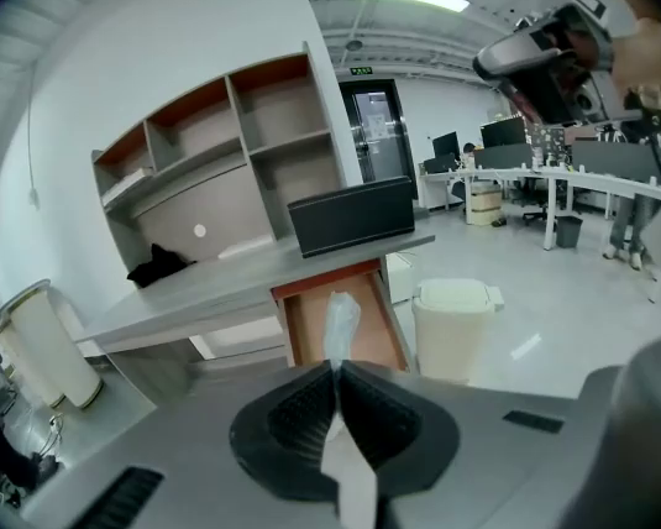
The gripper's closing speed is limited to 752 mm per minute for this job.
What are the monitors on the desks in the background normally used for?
Displaying a computer's screen
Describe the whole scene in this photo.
A black gripper holds something pale and translucent in front of a grey desk with shelves above it and an open compartment below. The room has white walls and a shiny light floor. More desks with monitors stand in the background, and part of another robotic device or camera rig shows at the upper right.
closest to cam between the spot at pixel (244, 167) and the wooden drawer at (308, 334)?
That's the wooden drawer at (308, 334).
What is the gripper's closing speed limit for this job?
752 mm per minute
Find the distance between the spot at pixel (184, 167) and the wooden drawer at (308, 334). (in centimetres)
~66 centimeters
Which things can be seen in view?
A black gripper, a grey desk with shelves, an open drawer, a black box-like object, a white bin, a door, and desks with monitors are in view.
